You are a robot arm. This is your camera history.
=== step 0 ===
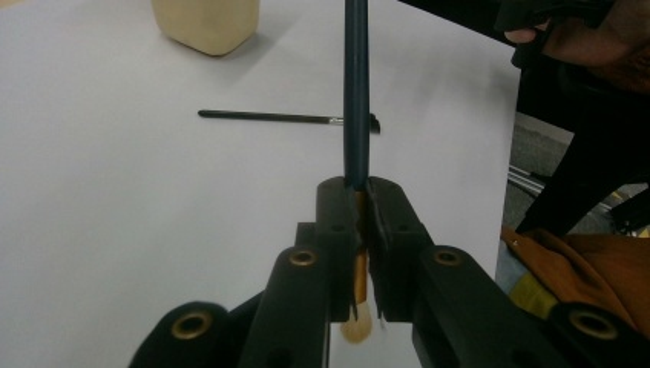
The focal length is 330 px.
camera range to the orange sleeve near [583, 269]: 331 mm
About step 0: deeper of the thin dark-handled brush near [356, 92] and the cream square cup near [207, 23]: the cream square cup
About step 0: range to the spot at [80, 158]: 235 mm
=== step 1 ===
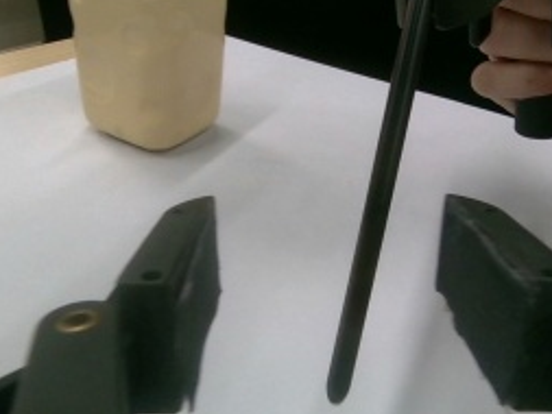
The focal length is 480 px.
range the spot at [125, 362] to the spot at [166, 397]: 13 mm
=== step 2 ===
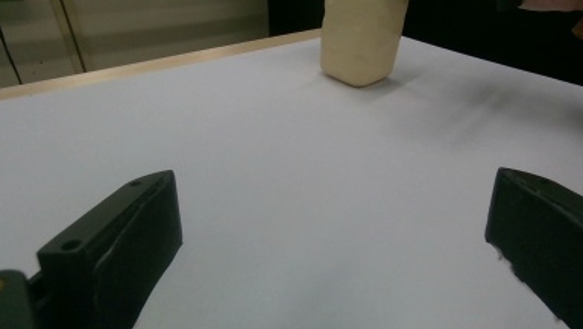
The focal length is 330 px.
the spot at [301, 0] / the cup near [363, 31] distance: 1055 mm
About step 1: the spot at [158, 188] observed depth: 306 mm
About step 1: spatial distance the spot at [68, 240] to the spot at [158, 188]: 68 mm
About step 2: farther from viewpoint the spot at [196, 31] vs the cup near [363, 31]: the spot at [196, 31]
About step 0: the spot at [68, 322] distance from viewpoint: 176 mm
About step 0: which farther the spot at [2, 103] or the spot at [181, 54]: the spot at [181, 54]
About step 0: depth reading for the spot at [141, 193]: 228 mm
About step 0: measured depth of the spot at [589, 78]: 351 mm
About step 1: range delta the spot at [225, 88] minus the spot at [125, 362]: 391 mm
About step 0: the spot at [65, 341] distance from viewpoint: 171 mm
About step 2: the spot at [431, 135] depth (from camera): 338 mm
